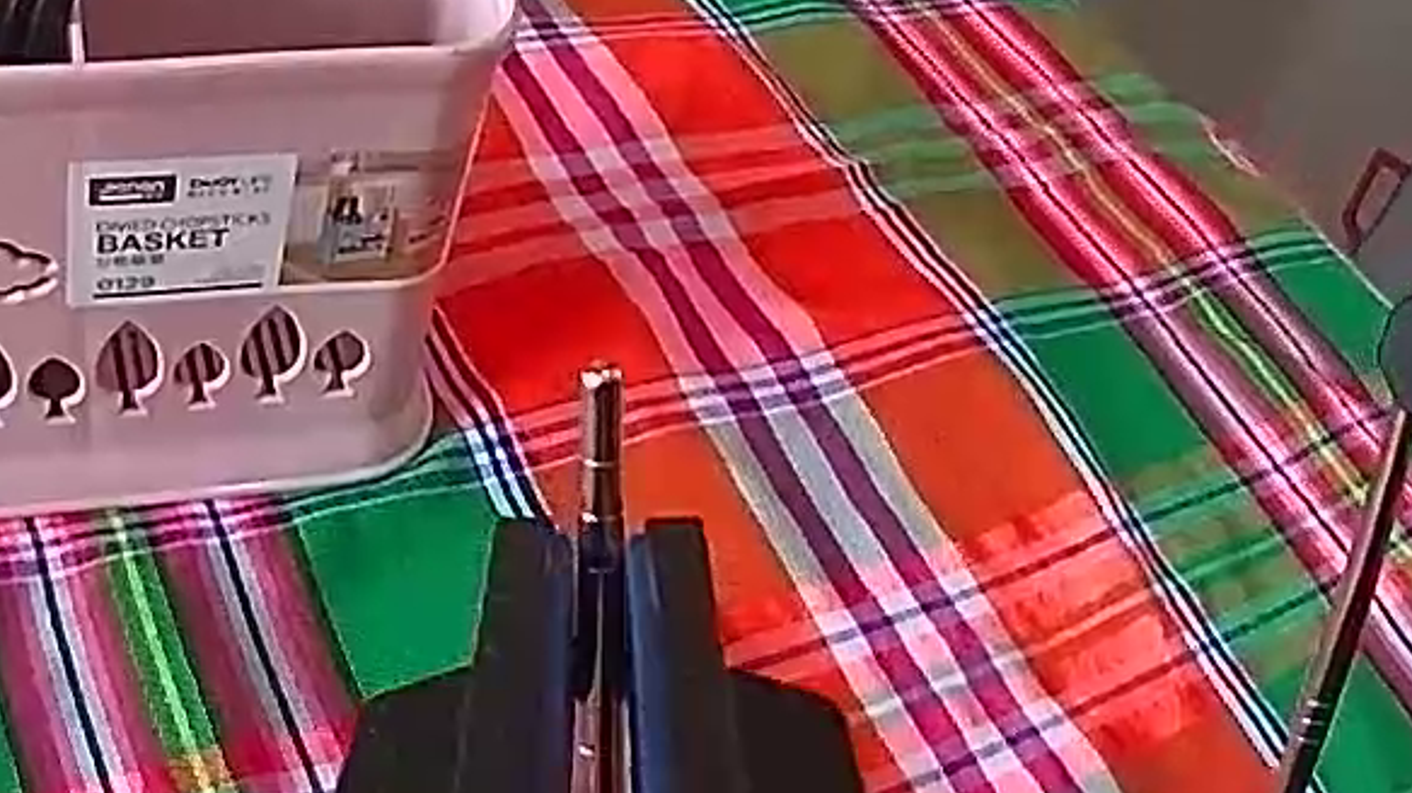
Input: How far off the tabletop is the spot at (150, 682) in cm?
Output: around 0.0 cm
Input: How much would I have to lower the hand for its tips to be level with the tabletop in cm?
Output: around 14.0 cm
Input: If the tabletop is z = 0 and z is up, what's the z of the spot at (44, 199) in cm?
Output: around 7.8 cm
